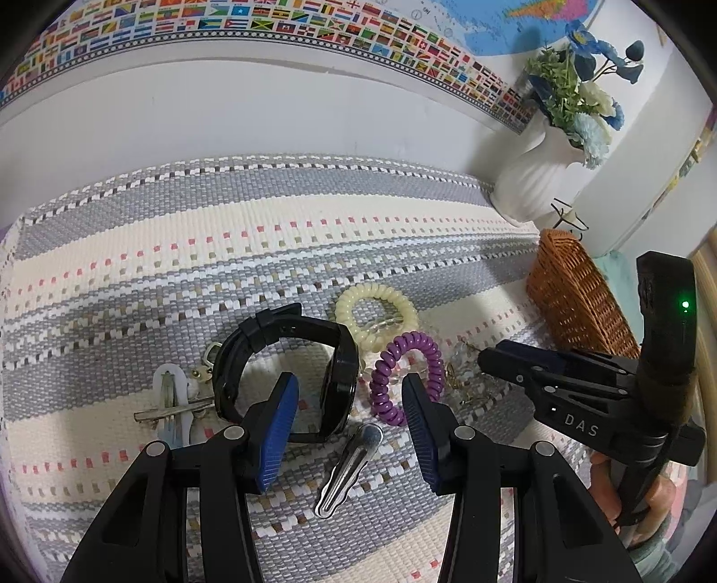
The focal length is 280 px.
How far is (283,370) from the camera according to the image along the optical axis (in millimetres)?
144

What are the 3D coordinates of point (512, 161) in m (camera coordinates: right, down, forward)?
(0.244, -0.220, 0.326)

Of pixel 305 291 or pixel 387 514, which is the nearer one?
pixel 387 514

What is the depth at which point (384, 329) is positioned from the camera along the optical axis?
17.3cm

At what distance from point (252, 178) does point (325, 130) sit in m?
0.096

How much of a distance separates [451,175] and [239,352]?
36.3 cm

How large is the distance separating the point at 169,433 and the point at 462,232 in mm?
318

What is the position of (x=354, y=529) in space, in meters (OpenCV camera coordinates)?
(0.001, 0.113, 0.107)

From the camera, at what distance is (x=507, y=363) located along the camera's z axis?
16.4 centimetres

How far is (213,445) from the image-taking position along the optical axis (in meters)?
0.067

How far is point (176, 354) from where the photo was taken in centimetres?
12.6

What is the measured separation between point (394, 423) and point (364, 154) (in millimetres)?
278

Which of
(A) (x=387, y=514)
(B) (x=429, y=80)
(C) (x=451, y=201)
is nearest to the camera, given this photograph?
(A) (x=387, y=514)

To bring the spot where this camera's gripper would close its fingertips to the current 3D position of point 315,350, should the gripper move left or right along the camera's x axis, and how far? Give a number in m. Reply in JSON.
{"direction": "left", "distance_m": 0.021}

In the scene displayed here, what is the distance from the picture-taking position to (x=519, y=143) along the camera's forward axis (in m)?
0.352

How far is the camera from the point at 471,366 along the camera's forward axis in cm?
18.9

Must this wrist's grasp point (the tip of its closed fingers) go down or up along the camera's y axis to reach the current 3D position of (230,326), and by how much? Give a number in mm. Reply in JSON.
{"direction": "up", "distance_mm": 23}

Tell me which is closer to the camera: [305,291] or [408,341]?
[408,341]

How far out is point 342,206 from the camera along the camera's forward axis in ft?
0.748

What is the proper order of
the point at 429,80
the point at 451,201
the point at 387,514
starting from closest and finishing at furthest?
the point at 387,514
the point at 429,80
the point at 451,201

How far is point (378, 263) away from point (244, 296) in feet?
0.344

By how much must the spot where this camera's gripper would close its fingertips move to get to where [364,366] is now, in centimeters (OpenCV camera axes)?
(0.8, 0.0, 3.0)

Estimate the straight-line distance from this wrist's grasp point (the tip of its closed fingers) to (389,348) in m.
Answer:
0.027

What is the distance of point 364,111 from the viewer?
23.3 cm

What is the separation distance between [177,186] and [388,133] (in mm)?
229

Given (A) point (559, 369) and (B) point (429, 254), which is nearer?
(A) point (559, 369)

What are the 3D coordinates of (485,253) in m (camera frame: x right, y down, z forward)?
(0.151, -0.060, 0.284)
